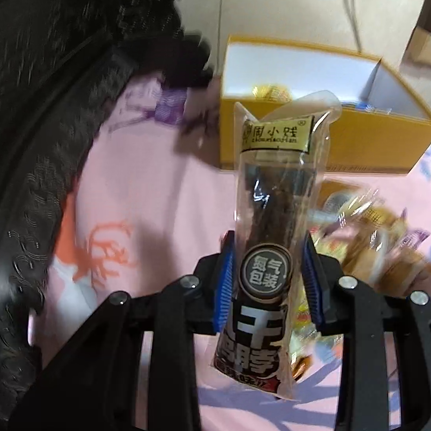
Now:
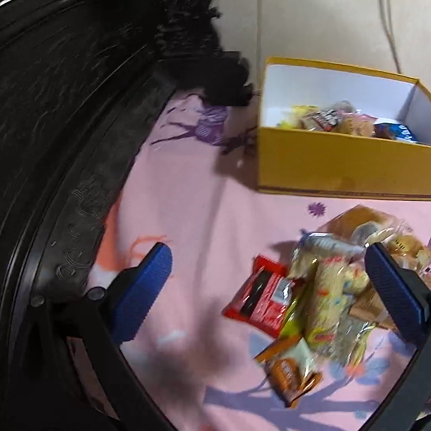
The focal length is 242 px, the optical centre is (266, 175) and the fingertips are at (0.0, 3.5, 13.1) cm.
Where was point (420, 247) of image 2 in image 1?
[394, 219]
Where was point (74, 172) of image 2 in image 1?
[30, 156]
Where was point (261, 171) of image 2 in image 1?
[223, 148]
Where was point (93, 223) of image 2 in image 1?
[50, 210]
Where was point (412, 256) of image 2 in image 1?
[386, 228]
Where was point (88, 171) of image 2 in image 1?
[44, 155]
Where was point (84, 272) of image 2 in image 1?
[42, 265]
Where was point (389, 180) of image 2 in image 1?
[357, 153]
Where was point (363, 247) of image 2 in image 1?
[338, 216]
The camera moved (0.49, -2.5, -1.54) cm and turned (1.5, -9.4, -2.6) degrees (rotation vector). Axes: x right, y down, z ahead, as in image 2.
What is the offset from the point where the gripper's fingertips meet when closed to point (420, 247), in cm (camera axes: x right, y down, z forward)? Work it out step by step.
In image 1: (394, 219)
Lens distortion: too large to triangulate
Depth by eye ≈ 27.3 cm
Right of the camera ≈ 21.1 cm
Down from the camera ≈ 9.9 cm
Offset = (right, down, depth) - fingertips = (21.1, 9.9, 27.3) - (0.0, 3.5, 13.1) = (21.1, 6.4, 14.2) cm
Between the fingers? no
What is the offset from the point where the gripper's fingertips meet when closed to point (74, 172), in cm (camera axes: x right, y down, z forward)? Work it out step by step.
In image 1: (30, 156)
Lens distortion: too large to triangulate
Depth by eye ≈ 22.9 cm
Right of the camera ≈ -23.8 cm
Down from the camera ≈ -0.4 cm
Offset = (right, down, depth) - fingertips = (-23.8, -0.4, 22.9) - (0.0, 3.5, 13.1) = (-23.8, -3.9, 9.8) cm
Between the fingers? no
